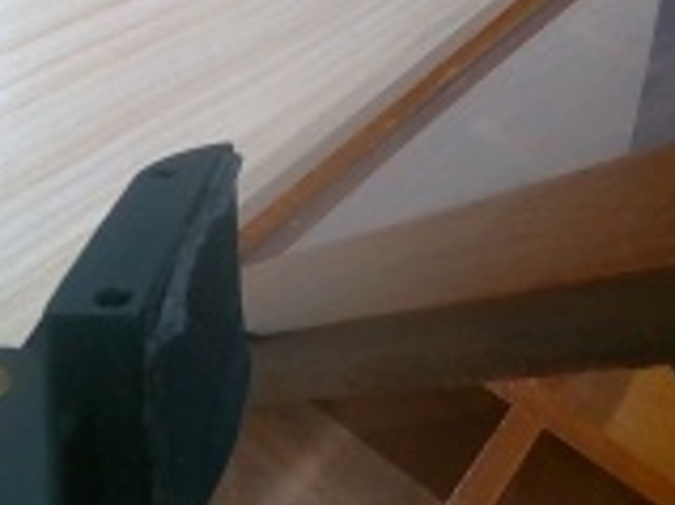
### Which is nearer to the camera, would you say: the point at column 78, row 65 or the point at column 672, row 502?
the point at column 672, row 502

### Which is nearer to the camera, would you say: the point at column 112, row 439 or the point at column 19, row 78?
the point at column 112, row 439

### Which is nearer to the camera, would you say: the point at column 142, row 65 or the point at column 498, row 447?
the point at column 498, row 447

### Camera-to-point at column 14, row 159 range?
around 27.5 cm

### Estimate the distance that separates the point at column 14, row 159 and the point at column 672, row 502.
around 20.1 cm

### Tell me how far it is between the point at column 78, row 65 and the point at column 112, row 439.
around 24.9 cm

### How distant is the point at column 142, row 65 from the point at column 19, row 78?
around 4.0 cm

